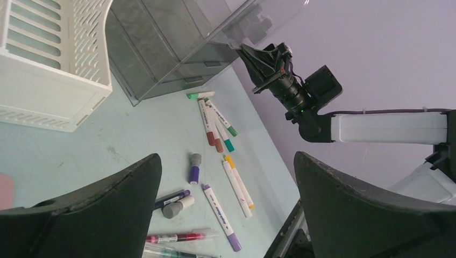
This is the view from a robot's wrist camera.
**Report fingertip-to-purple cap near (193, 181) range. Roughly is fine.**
244 mm

